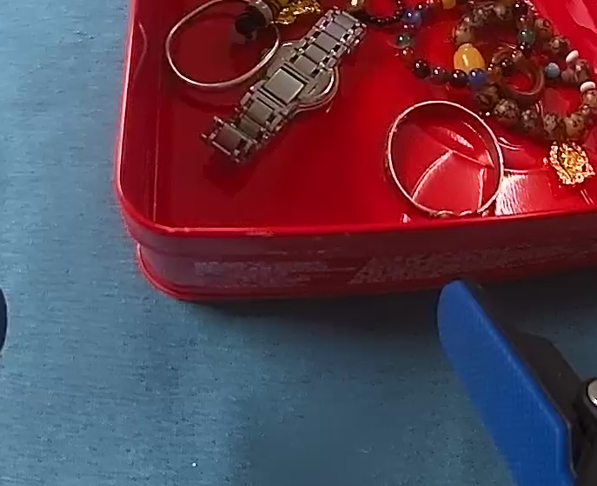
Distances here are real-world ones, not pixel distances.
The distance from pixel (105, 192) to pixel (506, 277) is 141mm.
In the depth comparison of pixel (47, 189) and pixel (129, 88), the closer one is pixel (129, 88).
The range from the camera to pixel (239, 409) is 159mm.
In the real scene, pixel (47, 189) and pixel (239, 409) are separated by 97mm, point to point.
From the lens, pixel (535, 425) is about 78mm away.
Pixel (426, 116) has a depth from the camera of 200mm.
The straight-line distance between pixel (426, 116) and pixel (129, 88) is 124mm.
